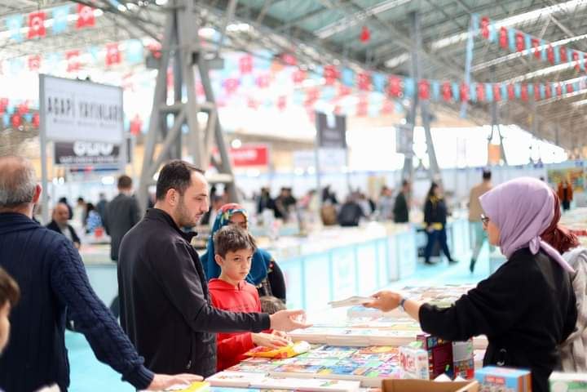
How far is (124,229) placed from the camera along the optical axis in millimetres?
7953

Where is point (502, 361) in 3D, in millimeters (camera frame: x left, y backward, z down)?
(-605, -2283, 478)

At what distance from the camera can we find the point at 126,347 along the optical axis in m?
2.42

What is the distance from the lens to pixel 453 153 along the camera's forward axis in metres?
15.4

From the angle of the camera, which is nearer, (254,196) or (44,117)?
(44,117)

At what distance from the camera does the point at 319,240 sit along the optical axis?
9727 mm

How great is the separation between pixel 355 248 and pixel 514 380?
818 centimetres

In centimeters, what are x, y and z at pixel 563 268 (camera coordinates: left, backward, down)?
(-81, -236, 22)

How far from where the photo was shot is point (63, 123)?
22.5 feet

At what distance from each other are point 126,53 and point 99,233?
404cm

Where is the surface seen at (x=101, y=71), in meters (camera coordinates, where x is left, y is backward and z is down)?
(3.68, -15.12, -2.38)

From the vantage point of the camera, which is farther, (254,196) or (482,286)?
(254,196)

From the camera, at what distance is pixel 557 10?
5402mm

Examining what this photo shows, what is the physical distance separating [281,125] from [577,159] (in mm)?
34288

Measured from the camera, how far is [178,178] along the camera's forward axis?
9.63 ft

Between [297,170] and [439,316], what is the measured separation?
74.5 ft

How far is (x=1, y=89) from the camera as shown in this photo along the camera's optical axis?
685 centimetres

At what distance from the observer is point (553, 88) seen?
19.0ft

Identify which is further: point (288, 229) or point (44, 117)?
point (288, 229)

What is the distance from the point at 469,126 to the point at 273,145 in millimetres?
32260

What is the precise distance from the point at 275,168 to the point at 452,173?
885 inches

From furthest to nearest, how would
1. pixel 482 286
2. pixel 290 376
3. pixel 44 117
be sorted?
pixel 44 117 > pixel 290 376 > pixel 482 286

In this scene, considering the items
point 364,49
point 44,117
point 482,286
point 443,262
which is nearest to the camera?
point 482,286
